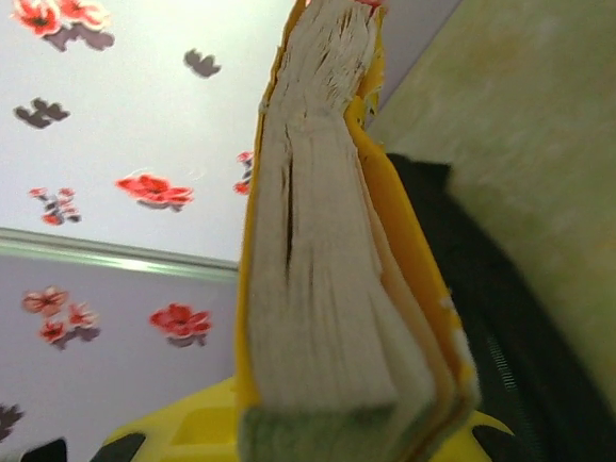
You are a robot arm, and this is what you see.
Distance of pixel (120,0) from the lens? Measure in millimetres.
Approximately 412 mm
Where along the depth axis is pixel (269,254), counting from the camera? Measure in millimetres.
Approximately 59 mm
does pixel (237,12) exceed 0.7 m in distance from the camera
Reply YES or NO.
NO
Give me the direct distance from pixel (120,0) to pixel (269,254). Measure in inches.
Approximately 18.3 in
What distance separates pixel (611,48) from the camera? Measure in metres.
Approximately 0.262 m
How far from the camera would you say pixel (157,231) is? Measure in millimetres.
Approximately 771 mm
